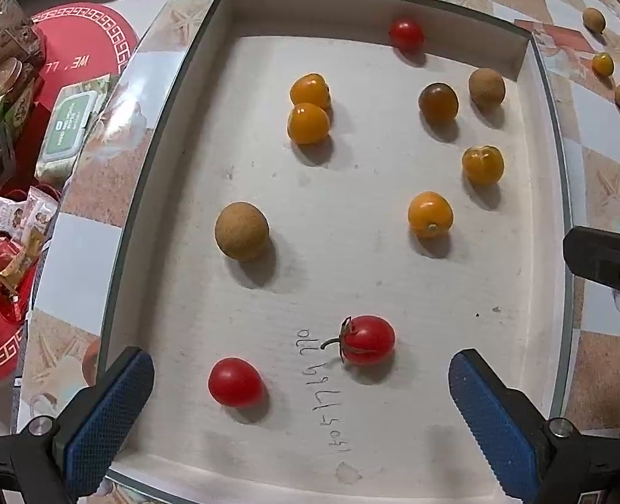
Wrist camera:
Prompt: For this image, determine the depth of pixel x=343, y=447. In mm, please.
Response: 152 millimetres

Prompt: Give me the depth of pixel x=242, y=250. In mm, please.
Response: 155 millimetres

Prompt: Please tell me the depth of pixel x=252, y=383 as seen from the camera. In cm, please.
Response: 14.5 centimetres

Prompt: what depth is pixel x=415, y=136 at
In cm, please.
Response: 18.7 centimetres

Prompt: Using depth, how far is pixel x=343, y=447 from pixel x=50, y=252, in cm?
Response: 20.2 centimetres

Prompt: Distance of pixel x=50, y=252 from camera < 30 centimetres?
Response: yep

